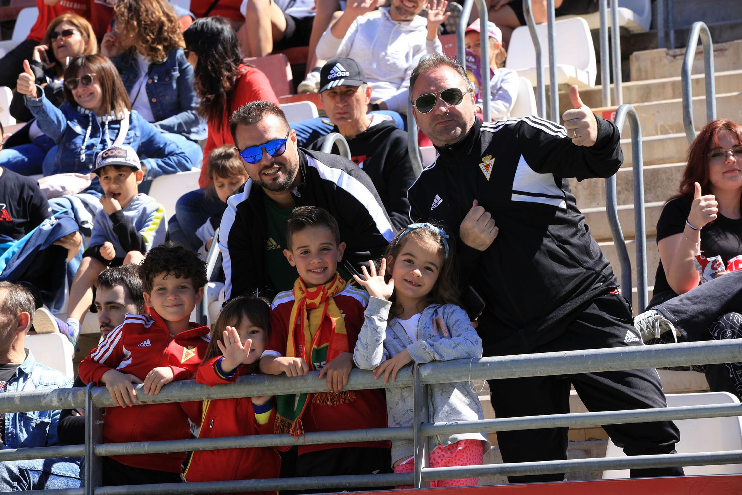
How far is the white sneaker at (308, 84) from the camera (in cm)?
1382.0
